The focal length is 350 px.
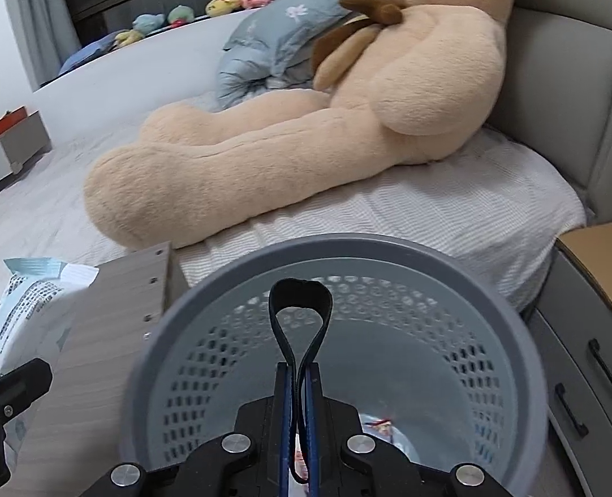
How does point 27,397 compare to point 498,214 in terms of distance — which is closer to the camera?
point 27,397

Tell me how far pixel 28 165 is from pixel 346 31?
1.645m

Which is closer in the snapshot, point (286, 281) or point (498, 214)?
point (286, 281)

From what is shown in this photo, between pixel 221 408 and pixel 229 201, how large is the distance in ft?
1.025

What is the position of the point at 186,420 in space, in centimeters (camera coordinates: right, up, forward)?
(-9.3, -13.2, 23.6)

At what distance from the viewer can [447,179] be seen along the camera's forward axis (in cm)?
59.7

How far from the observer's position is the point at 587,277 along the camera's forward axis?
0.438m

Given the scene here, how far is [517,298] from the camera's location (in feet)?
1.826

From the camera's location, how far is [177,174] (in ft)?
1.511

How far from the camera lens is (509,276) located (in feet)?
1.716

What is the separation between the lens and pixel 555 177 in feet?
1.869

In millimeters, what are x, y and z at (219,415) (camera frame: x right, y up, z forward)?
(-78, -148, 280)

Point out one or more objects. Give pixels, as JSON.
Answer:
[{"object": "black looped band", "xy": [299, 306]}]

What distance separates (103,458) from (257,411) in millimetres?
182

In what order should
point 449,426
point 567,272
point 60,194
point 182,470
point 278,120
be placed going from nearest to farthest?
point 182,470 → point 449,426 → point 567,272 → point 278,120 → point 60,194

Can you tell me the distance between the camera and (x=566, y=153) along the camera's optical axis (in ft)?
1.890

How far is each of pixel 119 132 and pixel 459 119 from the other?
139.4cm

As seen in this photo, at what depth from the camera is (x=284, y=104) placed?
749 mm
